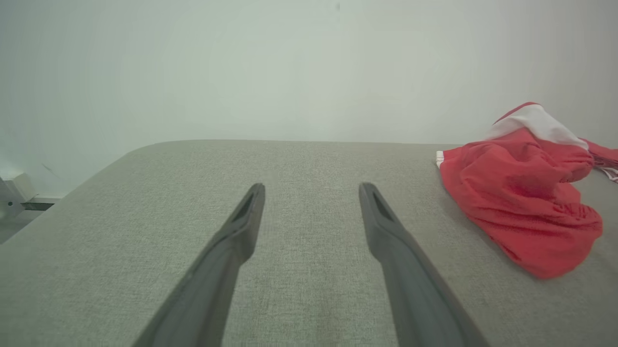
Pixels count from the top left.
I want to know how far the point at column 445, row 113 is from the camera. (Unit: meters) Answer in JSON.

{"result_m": 0.599}

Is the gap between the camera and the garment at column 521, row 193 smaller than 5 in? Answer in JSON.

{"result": false}

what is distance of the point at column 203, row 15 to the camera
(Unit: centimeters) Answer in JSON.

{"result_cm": 49.5}

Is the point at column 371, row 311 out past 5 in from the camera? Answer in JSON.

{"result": true}

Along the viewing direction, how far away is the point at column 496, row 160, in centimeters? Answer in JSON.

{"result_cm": 21.9}

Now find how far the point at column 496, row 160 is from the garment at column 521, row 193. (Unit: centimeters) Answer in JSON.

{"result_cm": 3.7}

